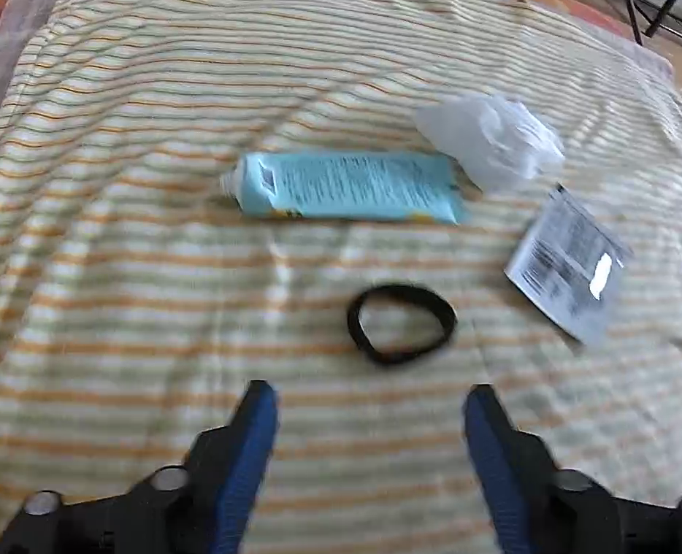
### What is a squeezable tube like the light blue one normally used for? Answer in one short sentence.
It is used to hold and squeeze out a paste, cream or gel.

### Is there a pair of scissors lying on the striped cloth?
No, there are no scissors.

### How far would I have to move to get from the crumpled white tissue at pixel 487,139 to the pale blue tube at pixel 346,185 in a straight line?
0.068 metres

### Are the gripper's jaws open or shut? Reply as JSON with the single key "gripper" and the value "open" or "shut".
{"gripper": "open"}

